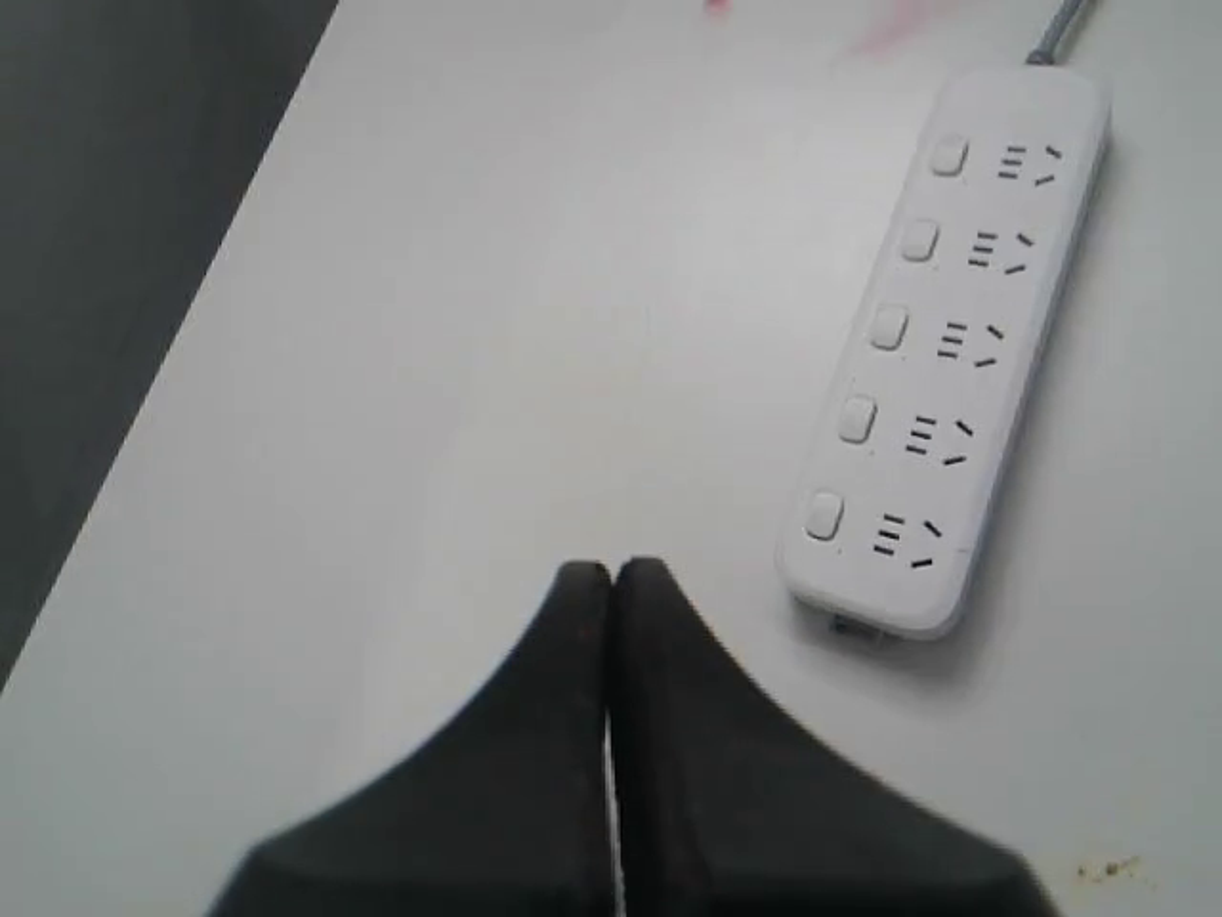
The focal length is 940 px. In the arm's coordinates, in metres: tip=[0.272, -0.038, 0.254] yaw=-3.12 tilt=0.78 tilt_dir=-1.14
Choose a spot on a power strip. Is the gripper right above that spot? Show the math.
Power strip: pixel (888, 520)
Spot straight below the gripper: (877, 727)
Offset right in the picture ≈ 0.014 m
Offset up in the picture ≈ 0.075 m
Picture right, in the arm's axes = (cos(yaw), sin(yaw)) = (cos(-3.12), sin(-3.12)) = (-1.000, -0.022)
Picture up, in the arm's axes = (-sin(yaw), cos(yaw)) = (0.022, -1.000)
Move = offset right × picture right + offset up × picture up = 0.014 × (-1.000, -0.022) + 0.075 × (0.022, -1.000) = (-0.012, -0.075) m
Goal = tip + move = (0.272, -0.038) + (-0.012, -0.075) = (0.260, -0.113) m
Length of the move = √((-0.012)² + (-0.075)²) = 0.076 m
Lined up (within 0.02 m)? 0.076 ≥ 0.02, so no
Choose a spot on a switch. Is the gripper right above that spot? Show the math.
Switch: pixel (860, 411)
Spot straight below the gripper: (877, 727)
Offset right in the picture ≈ 0.007 m
Offset up in the picture ≈ 0.121 m
Picture right, in the arm's axes = (cos(yaw), sin(yaw)) = (cos(-3.12), sin(-3.12)) = (-1.000, -0.022)
Picture up, in the arm's axes = (-sin(yaw), cos(yaw)) = (0.022, -1.000)
Move = offset right × picture right + offset up × picture up = 0.007 × (-1.000, -0.022) + 0.121 × (0.022, -1.000) = (-0.004, -0.121) m
Goal = tip + move = (0.272, -0.038) + (-0.004, -0.121) = (0.268, -0.159) m
Length of the move = √((-0.004)² + (-0.121)²) = 0.121 m
Lined up (within 0.02 m)? 0.121 ≥ 0.02, so no
